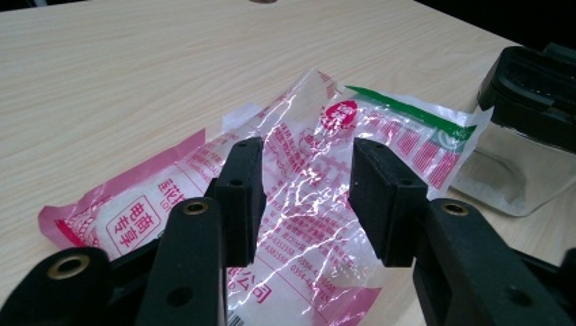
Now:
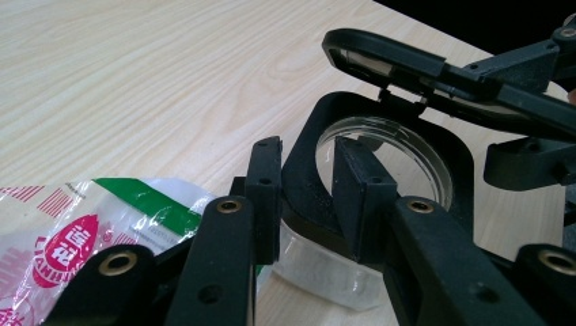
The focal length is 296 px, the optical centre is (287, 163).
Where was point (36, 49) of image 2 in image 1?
[252, 34]
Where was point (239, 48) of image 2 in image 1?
[387, 50]
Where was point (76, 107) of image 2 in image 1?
[284, 69]
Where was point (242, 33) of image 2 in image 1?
[387, 42]
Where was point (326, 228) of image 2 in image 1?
[525, 108]
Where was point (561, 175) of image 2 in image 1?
out of view
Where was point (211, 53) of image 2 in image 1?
[367, 51]
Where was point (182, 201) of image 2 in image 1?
[407, 102]
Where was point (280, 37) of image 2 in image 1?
[417, 48]
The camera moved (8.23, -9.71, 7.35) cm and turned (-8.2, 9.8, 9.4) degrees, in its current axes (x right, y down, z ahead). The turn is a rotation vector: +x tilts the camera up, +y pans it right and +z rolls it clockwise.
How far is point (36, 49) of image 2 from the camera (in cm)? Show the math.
Same point in image 1: (252, 34)
Lens distortion: small
Without the rotation = (252, 34) rotated by (8.2, -9.8, -9.4) degrees = (167, -14)
Disparity in x = 167 − 36 = 131 px
Pixels from centre = 167 − 287 = -120 px
Depth = (focal length × move right − pixels from centre × move ahead) / disparity = (296 × 8.23 − (-120) × 7.35) / 131 = (2436.08 − (-882)) / 131 = 3318.08 / 131 = 25.3 cm
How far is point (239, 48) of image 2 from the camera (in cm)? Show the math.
Same point in image 1: (387, 50)
Lens distortion: small
Without the rotation = (387, 50) rotated by (8.2, -9.8, -9.4) degrees = (315, -8)
Disparity in x = 315 − 239 = 76 px
Pixels from centre = 315 − 287 = 28 px
Depth = (focal length × move right − pixels from centre × move ahead) / disparity = (296 × 8.23 − 28 × 7.35) / 76 = (2436.08 − 205.8) / 76 = 2230.28 / 76 = 29.3 cm
